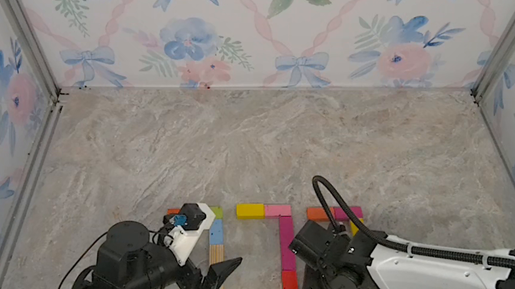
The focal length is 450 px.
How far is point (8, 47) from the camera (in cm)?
106.8
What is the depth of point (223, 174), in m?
1.06
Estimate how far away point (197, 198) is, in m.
1.03
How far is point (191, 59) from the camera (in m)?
1.20
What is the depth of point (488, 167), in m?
1.08
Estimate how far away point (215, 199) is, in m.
1.02
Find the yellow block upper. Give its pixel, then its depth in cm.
(243, 211), 99.4 cm
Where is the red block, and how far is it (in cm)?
(289, 279), 89.6 cm
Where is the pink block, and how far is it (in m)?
(272, 210), 0.994 m
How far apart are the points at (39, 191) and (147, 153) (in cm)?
26.2
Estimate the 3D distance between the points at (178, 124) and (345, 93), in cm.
46.5
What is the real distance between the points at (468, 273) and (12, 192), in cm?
98.9
